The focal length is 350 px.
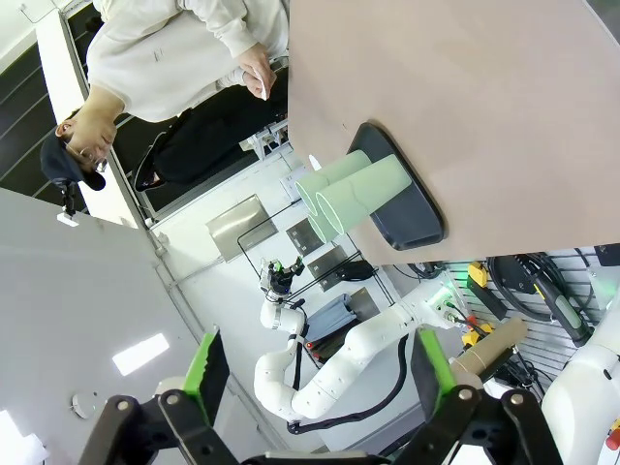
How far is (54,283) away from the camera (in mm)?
1930

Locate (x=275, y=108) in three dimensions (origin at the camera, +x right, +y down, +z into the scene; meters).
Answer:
(-0.285, -1.011, 2.531)

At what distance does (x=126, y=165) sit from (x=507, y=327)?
4.410 meters

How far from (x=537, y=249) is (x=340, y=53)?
1.475 feet

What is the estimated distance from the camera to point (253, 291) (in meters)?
4.427

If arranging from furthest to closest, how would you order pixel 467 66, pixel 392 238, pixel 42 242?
pixel 42 242
pixel 392 238
pixel 467 66

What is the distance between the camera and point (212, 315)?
4.344 meters

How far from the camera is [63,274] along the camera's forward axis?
6.831ft

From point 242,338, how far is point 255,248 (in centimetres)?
117.6

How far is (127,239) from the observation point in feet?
11.565

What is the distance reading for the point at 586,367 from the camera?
308 millimetres

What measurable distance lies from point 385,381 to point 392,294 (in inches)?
44.87

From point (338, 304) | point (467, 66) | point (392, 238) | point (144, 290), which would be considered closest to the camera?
point (467, 66)

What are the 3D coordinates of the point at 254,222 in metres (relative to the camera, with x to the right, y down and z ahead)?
(-0.775, -0.261, 4.586)

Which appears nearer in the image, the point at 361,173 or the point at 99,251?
the point at 361,173

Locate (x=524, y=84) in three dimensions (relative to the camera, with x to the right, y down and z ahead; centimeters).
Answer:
(20.1, -14.9, 26.8)

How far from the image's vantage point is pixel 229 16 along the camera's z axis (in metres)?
0.684

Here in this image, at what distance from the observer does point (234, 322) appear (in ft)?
14.264

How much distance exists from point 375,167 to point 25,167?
13.660 ft

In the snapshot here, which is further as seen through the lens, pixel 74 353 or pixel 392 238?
pixel 74 353

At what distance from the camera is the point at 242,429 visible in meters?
3.526

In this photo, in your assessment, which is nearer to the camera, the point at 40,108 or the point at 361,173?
the point at 361,173

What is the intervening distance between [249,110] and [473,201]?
7.491 feet
